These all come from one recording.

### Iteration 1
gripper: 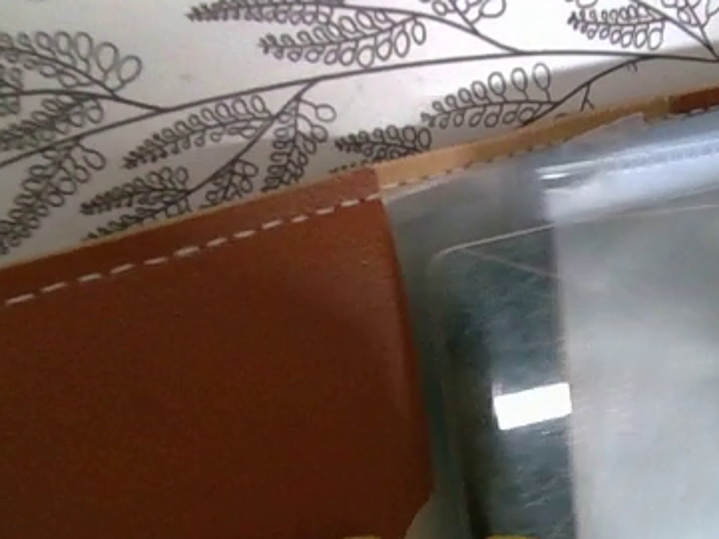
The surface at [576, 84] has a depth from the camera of 9.7 cm.
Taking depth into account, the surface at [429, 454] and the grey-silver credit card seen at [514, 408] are 1.2 cm apart.

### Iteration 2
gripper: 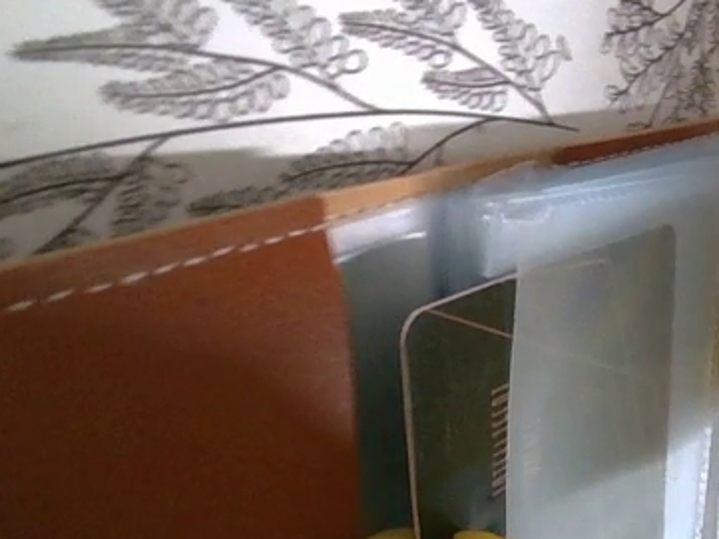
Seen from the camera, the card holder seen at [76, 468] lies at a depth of 6.6 cm.

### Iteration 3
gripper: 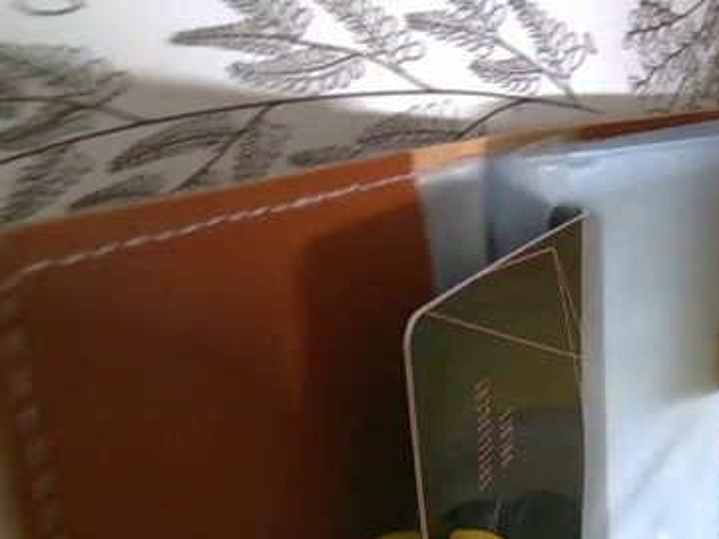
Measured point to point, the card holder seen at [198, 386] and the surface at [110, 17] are 4.3 cm apart.
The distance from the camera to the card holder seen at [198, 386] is 9.5 cm.

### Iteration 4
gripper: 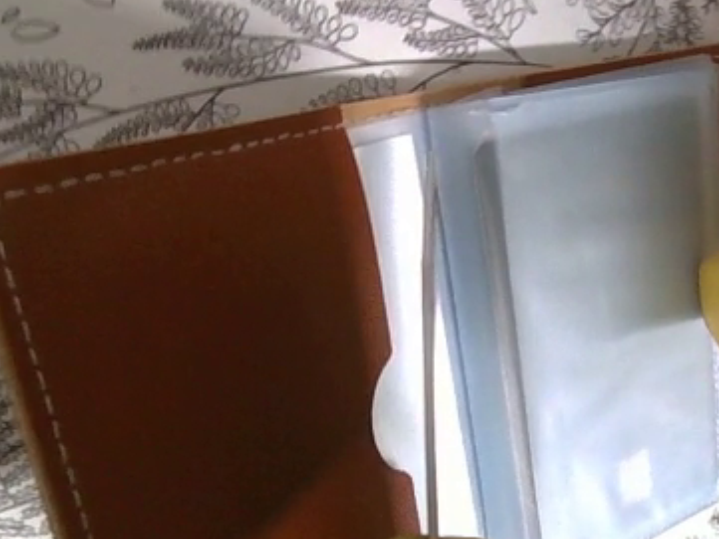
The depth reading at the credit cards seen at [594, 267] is 14.1 cm.
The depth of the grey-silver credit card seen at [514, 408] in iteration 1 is 9.2 cm.

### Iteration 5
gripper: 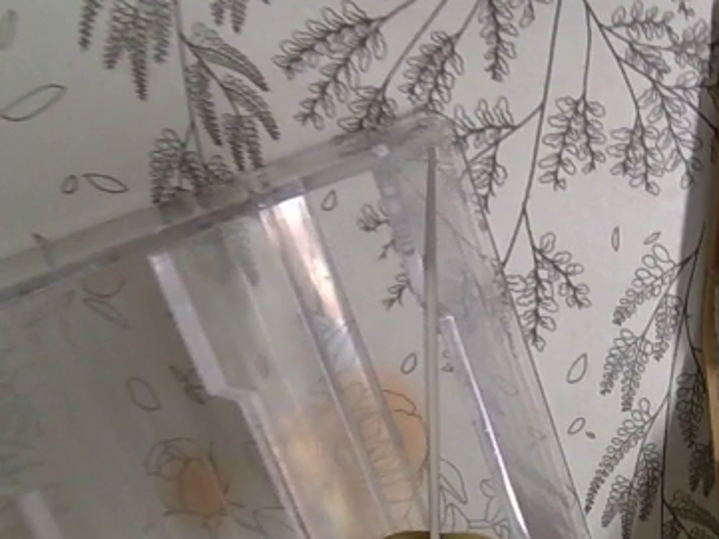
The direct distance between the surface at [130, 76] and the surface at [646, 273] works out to 11.2 cm.
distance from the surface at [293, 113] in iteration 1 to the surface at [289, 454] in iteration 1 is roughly 3.7 cm

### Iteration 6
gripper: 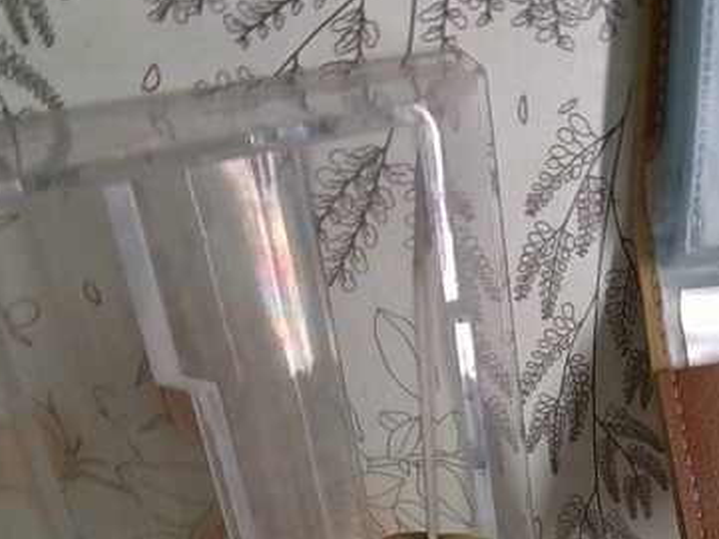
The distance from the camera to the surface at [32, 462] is 13.8 cm.
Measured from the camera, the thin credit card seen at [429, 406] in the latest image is 14.3 cm away.
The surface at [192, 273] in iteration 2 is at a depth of 7.1 cm.
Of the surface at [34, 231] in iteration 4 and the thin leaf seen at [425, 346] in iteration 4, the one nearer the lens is the surface at [34, 231] in iteration 4.
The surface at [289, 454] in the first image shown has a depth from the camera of 8.0 cm.
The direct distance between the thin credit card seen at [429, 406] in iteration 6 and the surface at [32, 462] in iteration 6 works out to 7.0 cm.
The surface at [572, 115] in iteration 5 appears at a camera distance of 15.6 cm.
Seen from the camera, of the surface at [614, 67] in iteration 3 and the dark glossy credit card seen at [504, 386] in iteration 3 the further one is the surface at [614, 67] in iteration 3.
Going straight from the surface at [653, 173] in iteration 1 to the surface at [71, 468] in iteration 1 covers 7.0 cm.
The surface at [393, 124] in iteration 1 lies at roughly 9.1 cm from the camera.
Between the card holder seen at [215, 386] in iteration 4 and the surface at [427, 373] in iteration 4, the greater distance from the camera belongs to the surface at [427, 373] in iteration 4.
